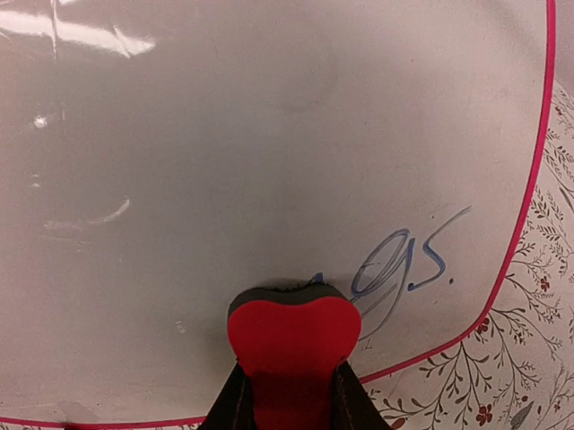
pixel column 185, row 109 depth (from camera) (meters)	0.064
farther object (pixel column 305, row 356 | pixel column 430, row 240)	pixel column 430, row 240
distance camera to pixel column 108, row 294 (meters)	0.083
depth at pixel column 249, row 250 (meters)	0.087
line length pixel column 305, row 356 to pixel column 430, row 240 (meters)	0.061
